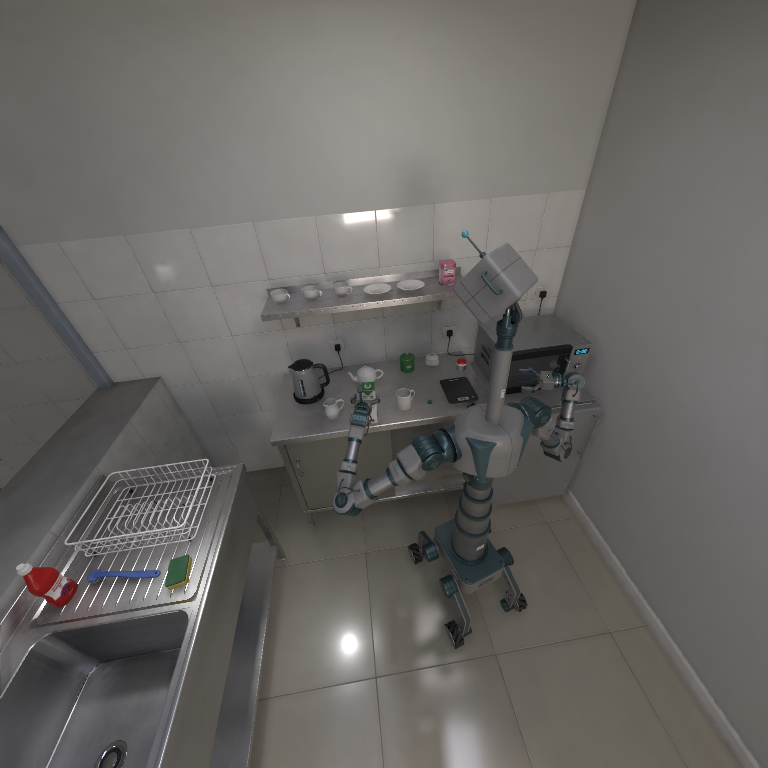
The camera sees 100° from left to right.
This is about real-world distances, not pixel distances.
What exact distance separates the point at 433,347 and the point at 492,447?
3.935 ft

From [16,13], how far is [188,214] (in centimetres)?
71.9

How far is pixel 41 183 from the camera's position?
1.391 metres

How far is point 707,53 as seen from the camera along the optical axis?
108.5cm

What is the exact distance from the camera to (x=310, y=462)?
6.006 ft

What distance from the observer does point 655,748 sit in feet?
4.388

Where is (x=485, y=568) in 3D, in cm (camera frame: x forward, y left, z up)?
(156.1, -49.0, -89.2)

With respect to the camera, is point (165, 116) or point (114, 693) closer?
point (114, 693)

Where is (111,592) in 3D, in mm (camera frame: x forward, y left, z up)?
(1124, 949, -726)

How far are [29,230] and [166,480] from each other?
1310mm

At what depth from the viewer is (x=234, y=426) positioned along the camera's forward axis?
2.332m

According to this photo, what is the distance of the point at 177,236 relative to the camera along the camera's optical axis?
1.576 m

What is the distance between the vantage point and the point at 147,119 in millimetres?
1316

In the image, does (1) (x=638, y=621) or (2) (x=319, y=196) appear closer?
(2) (x=319, y=196)

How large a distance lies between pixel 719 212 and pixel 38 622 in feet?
8.785

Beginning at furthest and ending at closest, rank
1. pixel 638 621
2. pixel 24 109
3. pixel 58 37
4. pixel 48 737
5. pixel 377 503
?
pixel 377 503 > pixel 638 621 > pixel 24 109 > pixel 58 37 > pixel 48 737

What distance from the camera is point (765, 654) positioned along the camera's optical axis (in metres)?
1.154

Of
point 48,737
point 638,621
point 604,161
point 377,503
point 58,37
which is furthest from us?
point 377,503

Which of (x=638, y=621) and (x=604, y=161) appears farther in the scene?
(x=638, y=621)

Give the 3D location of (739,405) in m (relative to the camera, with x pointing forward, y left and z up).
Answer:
(1.130, -1.244, -0.075)

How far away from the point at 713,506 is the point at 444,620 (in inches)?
52.60

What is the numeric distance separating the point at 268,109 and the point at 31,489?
6.203 feet

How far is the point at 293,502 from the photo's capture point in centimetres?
237.9
